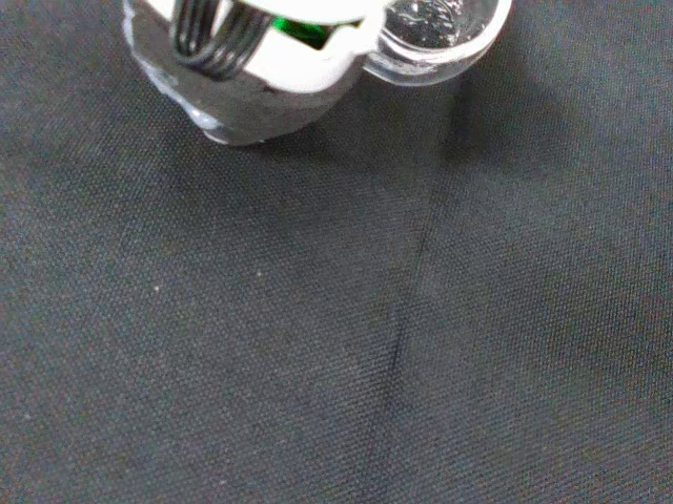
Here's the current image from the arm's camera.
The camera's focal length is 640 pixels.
Please compute the straight-line distance between the surface at (516, 319) and the surface at (38, 141).
[A] 93 mm
[B] 148 mm
Answer: A
Determine whether the surface at (516, 319) is located at a distance greater than 200 mm from the camera.
[A] Yes
[B] No
Answer: B
distance camera the surface at (556, 453)
[A] 113 mm
[B] 169 mm
Answer: A
Kindly provide the distance between the surface at (355, 326) and the surface at (522, 78).
[A] 36 mm
[B] 73 mm
Answer: B
What's the depth of the surface at (38, 141) in this frame?
[A] 115 mm
[B] 166 mm
Answer: A
checking depth order, the surface at (522, 78) or the surface at (355, 326) nearer the camera?
[A] the surface at (522, 78)
[B] the surface at (355, 326)
Answer: B
What depth does the camera see the surface at (571, 122) at?
[A] 145 mm
[B] 92 mm
[C] 58 mm
Answer: A
